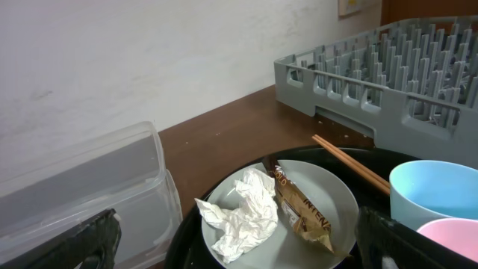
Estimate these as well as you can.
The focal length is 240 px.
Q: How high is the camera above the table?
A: ~10.0 inches.
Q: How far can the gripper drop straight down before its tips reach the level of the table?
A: ~7.1 inches.
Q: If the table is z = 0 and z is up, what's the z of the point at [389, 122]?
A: ~2.2 inches.
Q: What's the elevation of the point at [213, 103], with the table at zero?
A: ~0.6 inches.
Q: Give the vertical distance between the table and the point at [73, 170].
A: ~2.7 inches.
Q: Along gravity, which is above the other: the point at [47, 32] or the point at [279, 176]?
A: The point at [47, 32].
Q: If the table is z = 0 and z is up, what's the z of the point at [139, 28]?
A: ~9.5 inches.
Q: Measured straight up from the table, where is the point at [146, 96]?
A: ~3.8 inches.
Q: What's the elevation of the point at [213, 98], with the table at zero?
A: ~1.2 inches.
